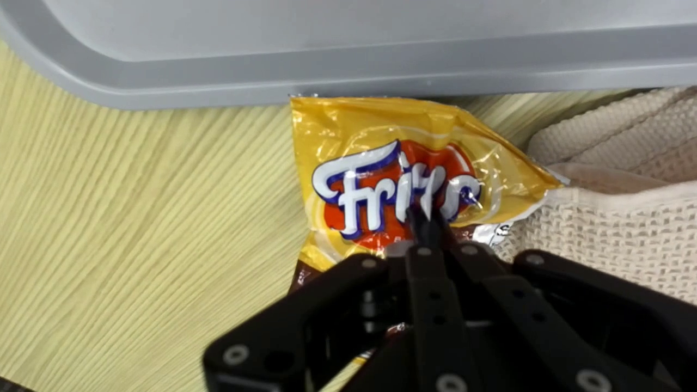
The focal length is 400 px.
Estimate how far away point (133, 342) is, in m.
0.366
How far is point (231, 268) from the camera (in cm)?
28.9
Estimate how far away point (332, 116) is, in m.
0.162
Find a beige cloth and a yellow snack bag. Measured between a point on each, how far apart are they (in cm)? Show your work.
Beige cloth: at (616, 222), depth: about 15.6 cm
Yellow snack bag: at (393, 153), depth: about 16.2 cm
Difference across the image: about 9.1 cm
Depth difference = 16.2 - 15.6 = 0.6 cm
Total distance = sqrt(difference across the image^2 + depth difference^2) = sqrt(9.1^2 + 0.6^2) = 9.1 cm
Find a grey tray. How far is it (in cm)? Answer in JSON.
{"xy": [136, 53], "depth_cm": 19.9}
